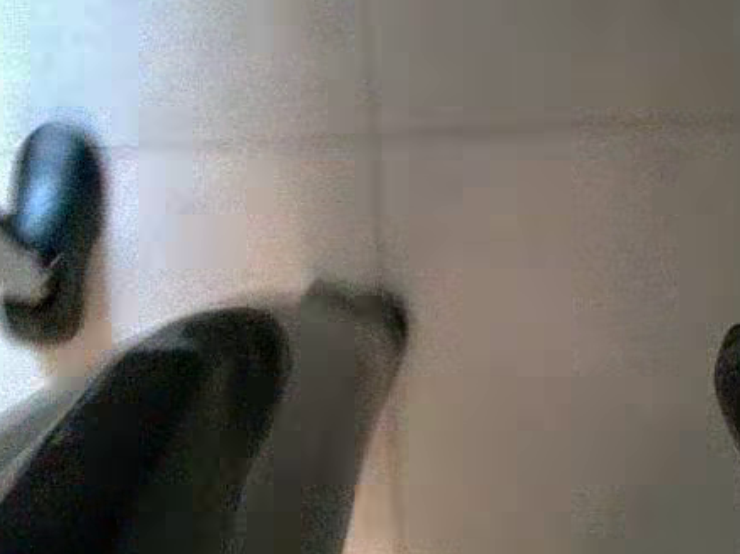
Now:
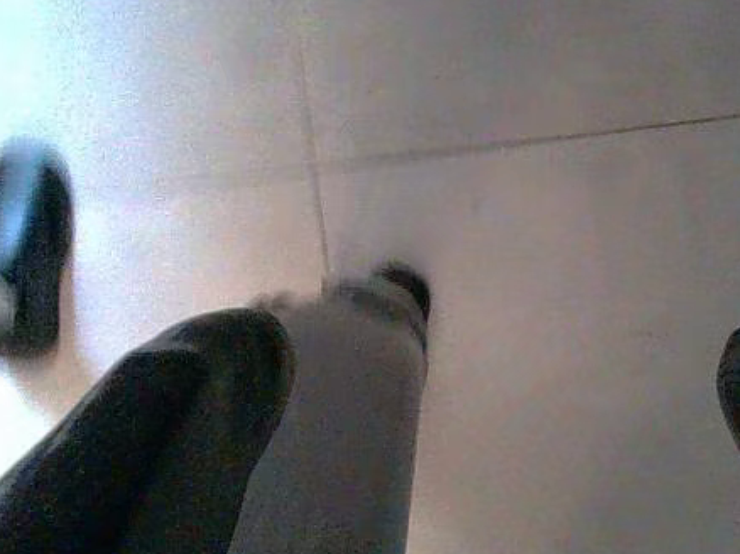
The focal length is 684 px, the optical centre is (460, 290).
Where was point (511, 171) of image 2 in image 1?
[574, 155]
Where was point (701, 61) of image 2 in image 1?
out of view
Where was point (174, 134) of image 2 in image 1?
[235, 91]
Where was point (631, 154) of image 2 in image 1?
[697, 148]
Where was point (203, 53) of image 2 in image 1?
[270, 10]
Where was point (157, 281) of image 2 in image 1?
[206, 240]
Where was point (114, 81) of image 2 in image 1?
[177, 33]
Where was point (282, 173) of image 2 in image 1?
[342, 139]
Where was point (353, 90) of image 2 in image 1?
[421, 60]
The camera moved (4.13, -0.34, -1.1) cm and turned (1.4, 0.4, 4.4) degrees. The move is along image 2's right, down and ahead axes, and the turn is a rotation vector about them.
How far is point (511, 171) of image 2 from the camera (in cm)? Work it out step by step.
Same point in image 1: (574, 155)
Lens distortion: small
Corrected for the turn = (574, 155) rotated by (-1.4, -0.4, -4.4) degrees = (559, 164)
Disparity in x = 559 - 511 = 48 px
Pixels from centre = 559 - 460 = 99 px
Depth = (focal length · move right - pixels from centre · move ahead) / disparity = (684 · 4.13 - 99 · (-1.1)) / 48 = (2824.92 - (-108.9)) / 48 = 2933.82 / 48 = 61.1 cm
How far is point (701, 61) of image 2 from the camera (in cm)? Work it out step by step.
Same point in image 1: out of view, so can't triangulate
Depth ≈ 60.3 cm
